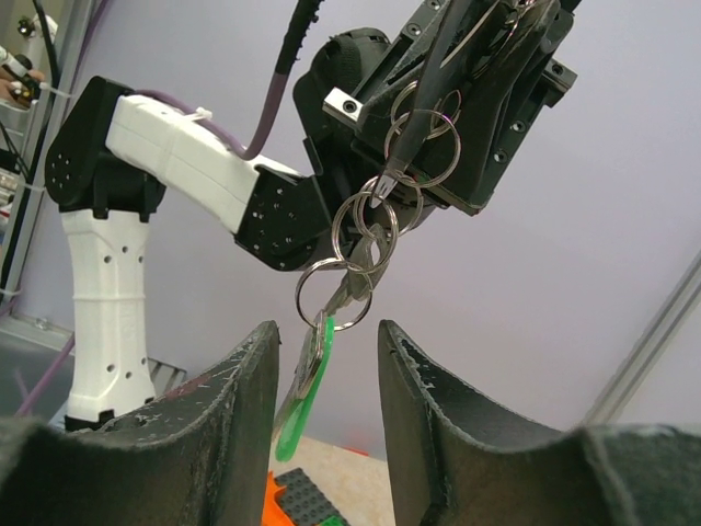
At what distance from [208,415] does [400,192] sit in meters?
0.199

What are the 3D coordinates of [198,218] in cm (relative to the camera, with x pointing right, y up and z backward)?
(-23.0, 6.7, -71.2)

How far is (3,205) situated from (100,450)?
1254 mm

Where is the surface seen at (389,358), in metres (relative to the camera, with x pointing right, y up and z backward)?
(0.009, -0.023, -0.116)

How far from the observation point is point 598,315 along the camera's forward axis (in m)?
0.820

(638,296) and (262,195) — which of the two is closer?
(262,195)

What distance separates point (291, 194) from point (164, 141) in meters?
0.143

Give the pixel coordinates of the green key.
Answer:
(300,403)

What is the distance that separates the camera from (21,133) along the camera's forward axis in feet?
2.047

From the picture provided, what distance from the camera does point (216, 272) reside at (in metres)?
0.742

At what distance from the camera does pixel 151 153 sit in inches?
14.96

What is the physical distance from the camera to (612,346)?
0.843 meters

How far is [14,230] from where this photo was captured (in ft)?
2.231

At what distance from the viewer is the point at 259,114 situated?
2.207 ft

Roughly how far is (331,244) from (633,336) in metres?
0.757

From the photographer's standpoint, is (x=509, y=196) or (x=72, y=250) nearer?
(x=72, y=250)

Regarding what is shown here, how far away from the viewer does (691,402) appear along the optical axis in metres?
0.746

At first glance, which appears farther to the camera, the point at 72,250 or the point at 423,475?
the point at 72,250
